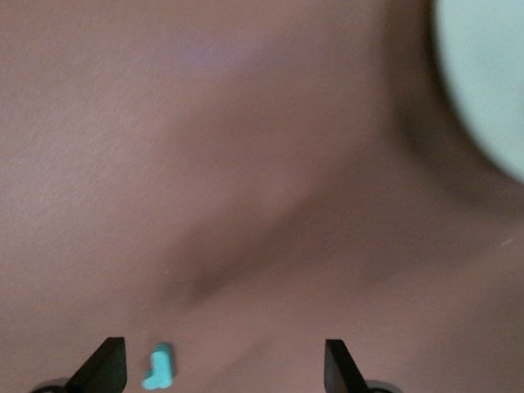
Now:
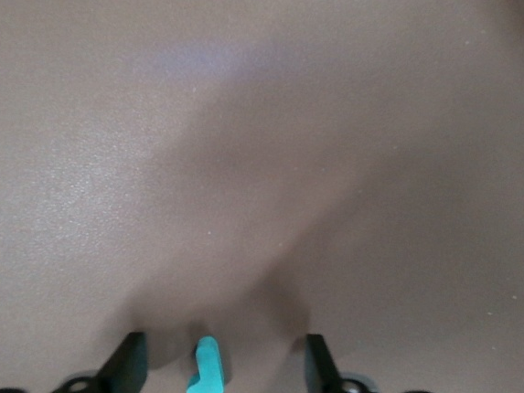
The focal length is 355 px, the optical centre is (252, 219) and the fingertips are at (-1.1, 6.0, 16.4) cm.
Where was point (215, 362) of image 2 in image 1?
[166, 363]
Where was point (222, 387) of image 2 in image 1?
[171, 379]
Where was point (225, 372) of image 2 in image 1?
[174, 368]
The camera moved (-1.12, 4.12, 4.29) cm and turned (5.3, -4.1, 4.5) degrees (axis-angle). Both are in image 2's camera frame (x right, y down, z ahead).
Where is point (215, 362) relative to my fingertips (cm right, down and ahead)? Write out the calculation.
Same point in image 1: (166, 363)
Lens distortion: small
Without the rotation = (166, 363) rotated by (-5.3, 4.1, -4.5) degrees = (202, 406)
Shift in y = 406 - 362 = 44 px
Pixels from centre = 406 - 219 = 187 px
Depth = (focal length × move down - pixels from centre × move ahead) / shift = (355 × 4.12 - 187 × 4.29) / 44 = (1462.6 - 802.23) / 44 = 660.37 / 44 = 15.0 cm
Right of the camera = (x - centre x) × depth / focal length = (215 - 252) × 15.0 / 355 = -1.6 cm
Down from the camera = (y - centre y) × depth / focal length = (362 - 219) × 15.0 / 355 = 6.0 cm
From the fingertips = (right, down, depth) - fingertips = (-1.6, 6.0, 15.0) - (-1.1, 6.0, 16.4) = (-0.5, 0.0, -1.4) cm
Is that point where the fingertips would close? yes
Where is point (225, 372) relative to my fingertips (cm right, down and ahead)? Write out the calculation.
Same point in image 1: (174, 368)
Lens distortion: small
Without the rotation = (174, 368) rotated by (-5.3, 4.1, -4.5) degrees = (211, 411)
Shift in y = 411 - 372 = 39 px
Pixels from centre = 411 - 219 = 192 px
Depth = (focal length × move down - pixels from centre × move ahead) / shift = (355 × 4.12 - 192 × 4.29) / 39 = (1462.6 - 823.68) / 39 = 638.92 / 39 = 16.4 cm
Right of the camera = (x - centre x) × depth / focal length = (225 - 252) × 16.4 / 355 = -1.2 cm
Down from the camera = (y - centre y) × depth / focal length = (372 - 219) × 16.4 / 355 = 7.1 cm
From the fingertips = (right, down, depth) - fingertips = (-1.2, 7.1, 16.4) - (-1.1, 6.0, 16.4) = (-0.1, 1.1, 0.0) cm
Is that point where the fingertips would close? maybe
